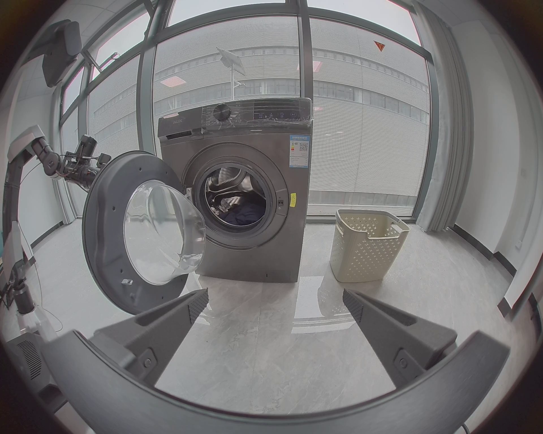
please estimate depth for the clothes
In cm, please.
70.9 centimetres
distance camera the machine at pixel (249, 130)
In cm, please.
43.7 centimetres
What's the depth of the point at (268, 201) in this frame (cm)?
55.1 centimetres
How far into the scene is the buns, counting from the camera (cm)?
not visible
Point to the basket, then give the depth in cm.
(364, 249), 61.4 centimetres
